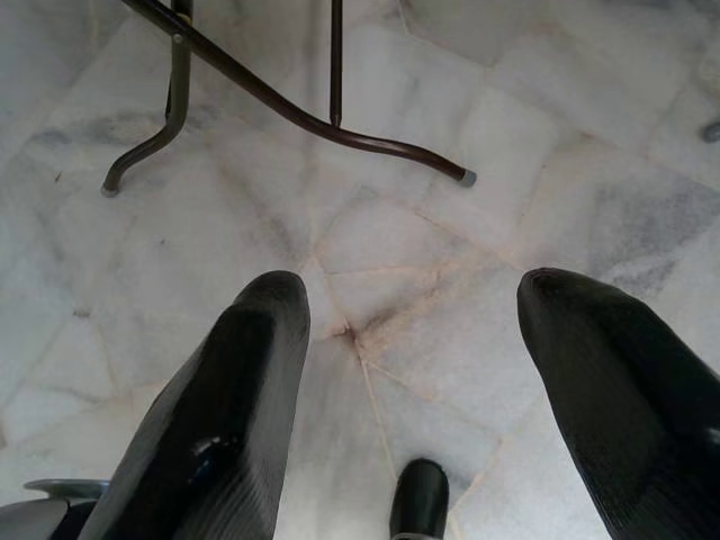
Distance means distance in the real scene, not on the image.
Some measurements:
How distant is pixel (479,235) from pixel (48,314)? 29.3 inches.
Is pixel (87,251) more in the foreground than pixel (407,315)? Write 1 for yes and 0 for no. 0
depth from camera for pixel (350,334) 27.1 inches.
What is the Euclidean distance between pixel (87,251) and pixel (407,315)? 23.0 inches.
